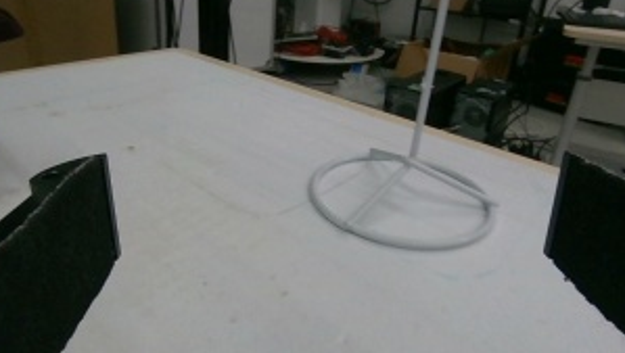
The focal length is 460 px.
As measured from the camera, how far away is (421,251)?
29.7 cm

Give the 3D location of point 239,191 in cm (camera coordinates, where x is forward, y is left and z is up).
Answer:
(34.6, 5.7, -1.1)

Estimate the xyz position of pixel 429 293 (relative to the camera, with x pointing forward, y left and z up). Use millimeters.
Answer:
(263, -65, -65)

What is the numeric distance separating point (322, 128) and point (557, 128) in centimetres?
233.9

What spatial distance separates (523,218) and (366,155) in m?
0.135

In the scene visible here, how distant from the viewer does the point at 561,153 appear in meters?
1.741

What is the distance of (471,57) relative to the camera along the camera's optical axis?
2560 millimetres

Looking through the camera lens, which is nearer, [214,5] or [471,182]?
[471,182]

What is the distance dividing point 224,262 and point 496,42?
3.139m

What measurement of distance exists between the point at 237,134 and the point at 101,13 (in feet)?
6.060

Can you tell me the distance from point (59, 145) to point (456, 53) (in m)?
2.719

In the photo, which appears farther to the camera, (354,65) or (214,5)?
(354,65)

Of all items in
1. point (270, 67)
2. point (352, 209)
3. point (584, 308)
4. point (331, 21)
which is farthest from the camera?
point (331, 21)

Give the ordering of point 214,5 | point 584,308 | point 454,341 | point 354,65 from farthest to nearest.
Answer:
point 354,65 > point 214,5 > point 584,308 > point 454,341

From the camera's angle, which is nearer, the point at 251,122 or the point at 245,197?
the point at 245,197

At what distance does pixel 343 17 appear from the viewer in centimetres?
351.1

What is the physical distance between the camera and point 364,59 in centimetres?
316.1

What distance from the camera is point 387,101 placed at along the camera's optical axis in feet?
5.715

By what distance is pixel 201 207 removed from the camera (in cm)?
32.0

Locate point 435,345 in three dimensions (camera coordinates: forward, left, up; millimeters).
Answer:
(231, -60, -82)

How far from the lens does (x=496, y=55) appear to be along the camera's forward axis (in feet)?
8.296

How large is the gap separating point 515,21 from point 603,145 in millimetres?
1042

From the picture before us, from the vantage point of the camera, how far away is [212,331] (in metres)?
0.224
